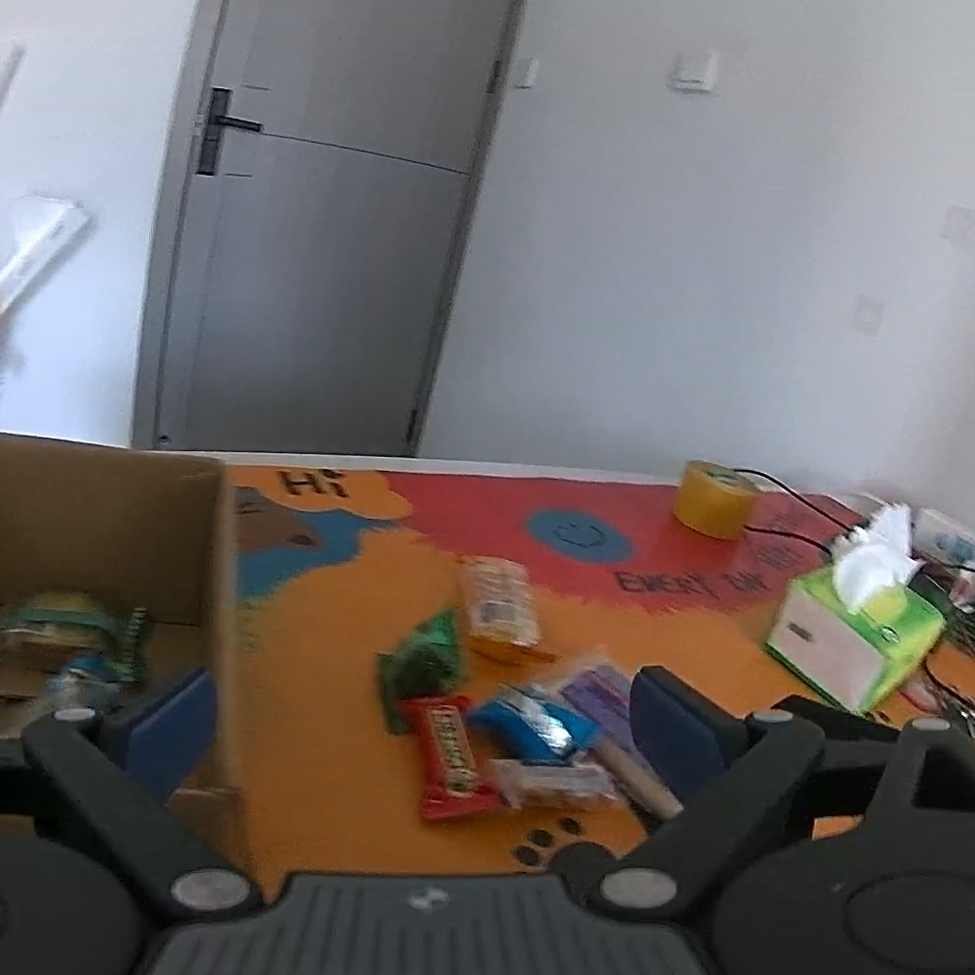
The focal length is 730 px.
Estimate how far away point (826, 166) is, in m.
0.920
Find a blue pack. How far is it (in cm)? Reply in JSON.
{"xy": [532, 722], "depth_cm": 33.1}
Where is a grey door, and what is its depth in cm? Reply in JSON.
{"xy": [355, 241], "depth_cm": 192.6}
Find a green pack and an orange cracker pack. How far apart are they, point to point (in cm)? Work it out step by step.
Green pack: pixel (424, 663), depth ≈ 34.5 cm
Orange cracker pack: pixel (502, 609), depth ≈ 42.3 cm
Difference across the image ≈ 4.8 cm
Depth difference = 42.3 - 34.5 = 7.8 cm
Total distance = sqrt(difference across the image^2 + depth difference^2) = sqrt(4.8^2 + 7.8^2) = 9.2 cm
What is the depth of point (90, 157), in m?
1.531
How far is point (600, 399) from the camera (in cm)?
146.7
